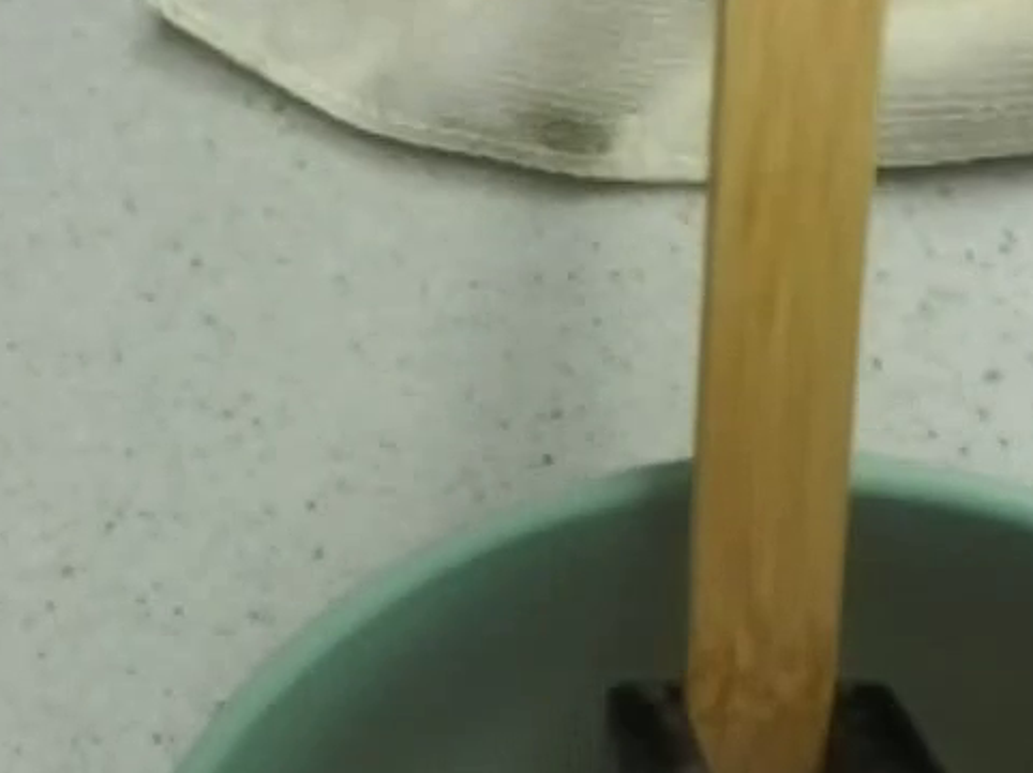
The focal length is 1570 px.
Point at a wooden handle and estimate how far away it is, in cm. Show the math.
Location: (757, 566)
Edges: (701, 374), (853, 385)
Apparent size = sqrt((853 - 701)**2 + (385 - 374)**2) = 152 px
Real size ~ 1.5 cm
Depth = focal length * real size / apparent size = 1570 * 1.5 / 152 = 15.5 cm
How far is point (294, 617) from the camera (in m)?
0.284
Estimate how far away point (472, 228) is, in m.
0.284
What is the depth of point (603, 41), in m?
0.267
